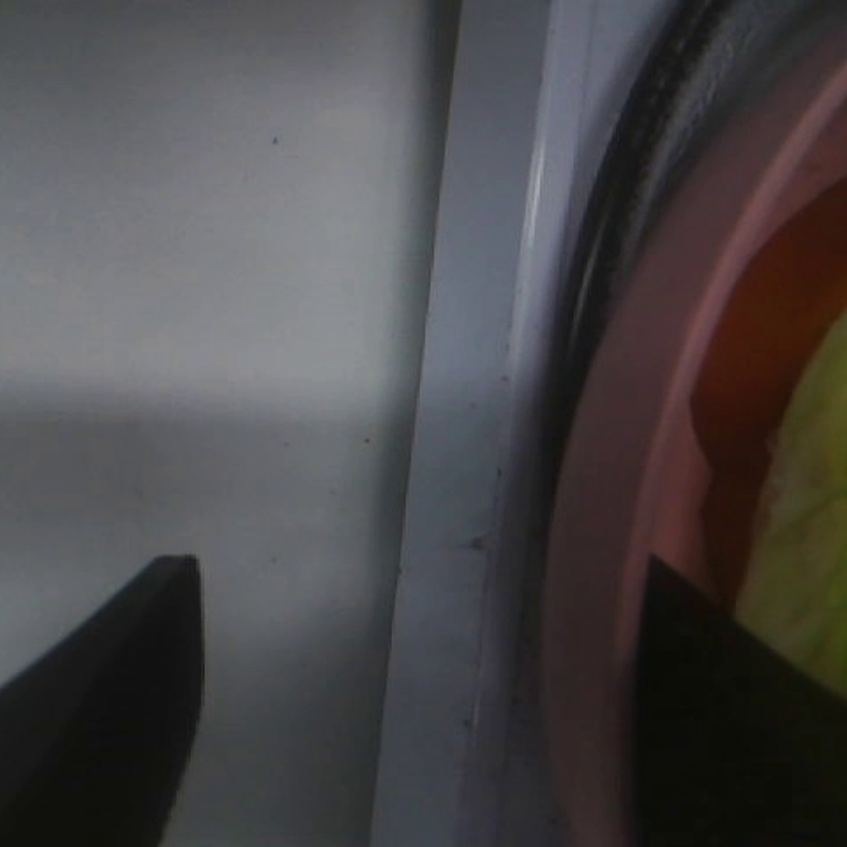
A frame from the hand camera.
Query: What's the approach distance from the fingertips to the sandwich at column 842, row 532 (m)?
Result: 0.017 m.
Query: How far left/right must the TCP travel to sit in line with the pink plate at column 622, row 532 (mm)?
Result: Right 29 mm.
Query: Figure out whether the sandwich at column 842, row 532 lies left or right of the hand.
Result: Right.
